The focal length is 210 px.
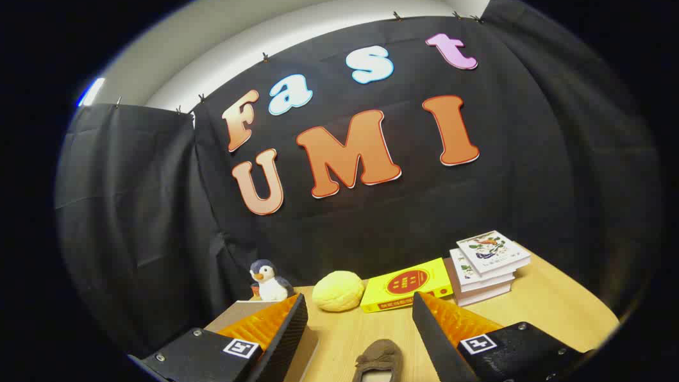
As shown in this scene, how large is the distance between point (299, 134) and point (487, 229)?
89.7 cm

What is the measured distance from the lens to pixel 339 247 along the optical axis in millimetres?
857

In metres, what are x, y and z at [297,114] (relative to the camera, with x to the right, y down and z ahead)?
(-0.191, -0.389, 0.863)

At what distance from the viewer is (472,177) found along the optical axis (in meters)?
0.693

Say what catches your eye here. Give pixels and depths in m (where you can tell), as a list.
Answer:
- flat yellow box (406, 284): 0.520 m
- brown slipper-like shoe (377, 377)
- wooden table (545, 304)
- toy penguin (270, 281): 0.673 m
- round yellow bun-like ball (339, 290): 0.541 m

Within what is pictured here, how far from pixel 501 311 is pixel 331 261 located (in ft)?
2.317

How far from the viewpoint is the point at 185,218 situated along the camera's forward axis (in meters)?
0.919

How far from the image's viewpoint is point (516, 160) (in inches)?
24.53

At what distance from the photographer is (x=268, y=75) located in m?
0.911

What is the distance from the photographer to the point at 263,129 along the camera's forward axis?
92.5 cm

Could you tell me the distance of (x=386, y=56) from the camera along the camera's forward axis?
2.390 ft

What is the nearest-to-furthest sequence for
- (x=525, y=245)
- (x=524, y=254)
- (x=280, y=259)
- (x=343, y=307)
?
(x=524, y=254) < (x=343, y=307) < (x=525, y=245) < (x=280, y=259)

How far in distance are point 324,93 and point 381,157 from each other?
0.408 meters

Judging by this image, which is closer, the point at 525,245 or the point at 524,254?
the point at 524,254

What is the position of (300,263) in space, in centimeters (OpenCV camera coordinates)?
(-19.1, 38.7, 92.4)

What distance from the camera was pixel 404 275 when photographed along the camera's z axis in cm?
57.8

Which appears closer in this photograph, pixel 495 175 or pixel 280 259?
pixel 495 175

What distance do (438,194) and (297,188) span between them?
0.575 meters
